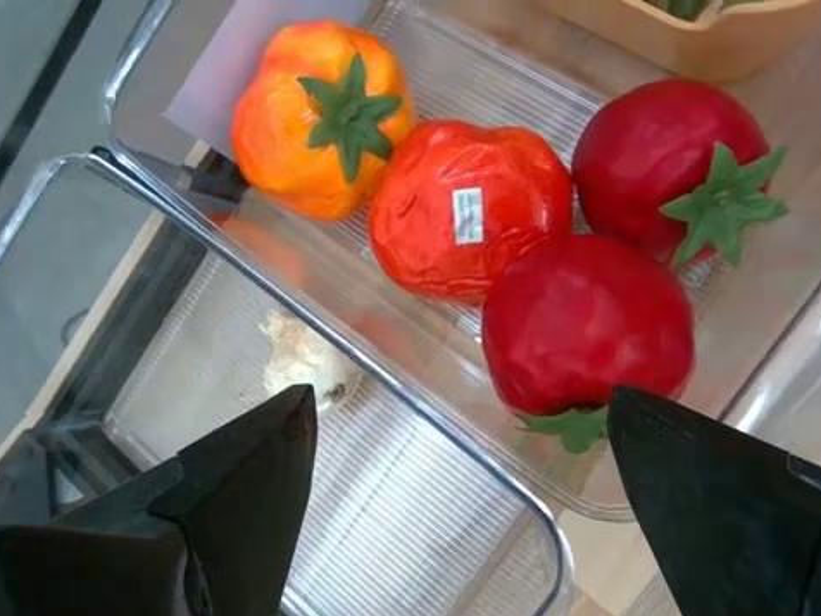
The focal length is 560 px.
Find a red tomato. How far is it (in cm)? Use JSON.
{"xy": [471, 201], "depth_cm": 20.2}
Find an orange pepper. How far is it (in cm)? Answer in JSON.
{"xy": [323, 118], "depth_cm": 21.8}
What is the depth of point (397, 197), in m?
0.21
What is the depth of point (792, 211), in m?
0.23
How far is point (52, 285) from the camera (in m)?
0.26
